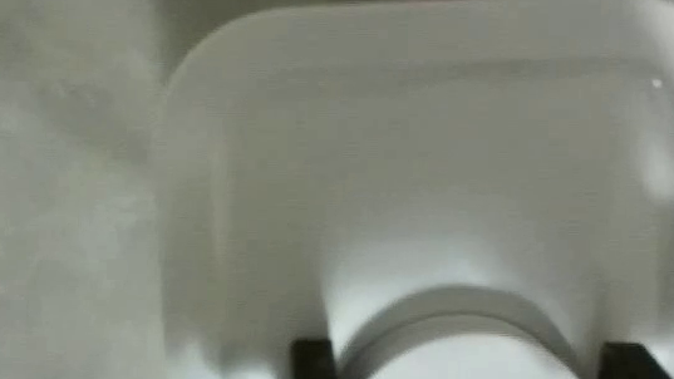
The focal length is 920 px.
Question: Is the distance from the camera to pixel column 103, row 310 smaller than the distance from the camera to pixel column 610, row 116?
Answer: nope

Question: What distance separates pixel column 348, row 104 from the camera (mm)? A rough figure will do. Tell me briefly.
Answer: About 170 mm from the camera.

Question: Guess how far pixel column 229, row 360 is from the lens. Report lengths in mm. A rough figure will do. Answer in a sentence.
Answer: The camera is 172 mm from pixel column 229, row 360.

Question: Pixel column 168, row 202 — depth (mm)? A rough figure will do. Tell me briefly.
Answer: Depth: 167 mm.

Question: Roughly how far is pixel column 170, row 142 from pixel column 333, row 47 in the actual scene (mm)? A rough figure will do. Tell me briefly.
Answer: Around 34 mm.

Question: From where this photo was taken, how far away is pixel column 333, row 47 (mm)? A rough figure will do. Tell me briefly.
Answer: Looks like 167 mm.

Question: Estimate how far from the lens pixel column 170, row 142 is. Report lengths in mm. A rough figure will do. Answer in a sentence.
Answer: Its depth is about 166 mm.

